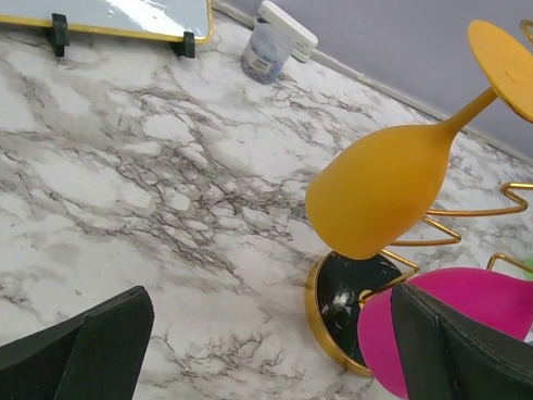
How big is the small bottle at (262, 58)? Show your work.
True size ≈ 7.1 cm
Opposite edges: (253, 78), (278, 29)
Size in pixels = √((278 - 253)² + (78 - 29)²) = 55 px
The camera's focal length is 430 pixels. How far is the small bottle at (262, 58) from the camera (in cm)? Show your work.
Distance = focal length × true size / size in pixels = 430 × 7.1 / 55 = 55.5 cm
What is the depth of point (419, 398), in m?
0.120
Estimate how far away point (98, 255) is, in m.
0.383
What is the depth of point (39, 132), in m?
0.409
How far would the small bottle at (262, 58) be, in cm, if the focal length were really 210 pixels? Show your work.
Distance = focal length × true size / size in pixels = 210 × 7.1 / 55 = 27.1 cm
